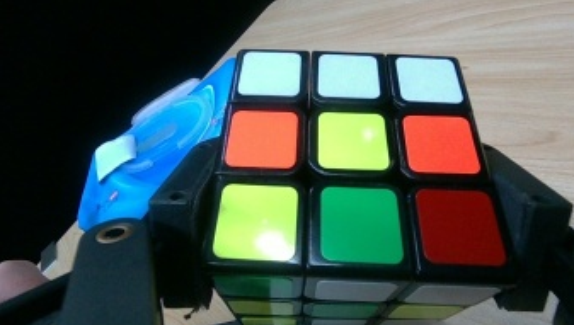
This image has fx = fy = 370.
Relative to the camera, is the cube near (350, 176) nearer than the surface at (51, 257)?
Options: No | Yes
Yes
Relative to the camera, is the surface at (348, 34) nearer than the surface at (106, 205)?
Options: Yes | No
No
Relative to the camera, is the surface at (533, 133) nearer than the surface at (259, 87)?
Options: No | Yes
No
Relative to the camera, is the surface at (283, 244) nearer than the surface at (96, 80)?
Options: No | Yes
Yes
distance the cube near (350, 176) and the surface at (533, 133)
Options: 319 mm | 123 mm | 198 mm | 77 mm
198 mm
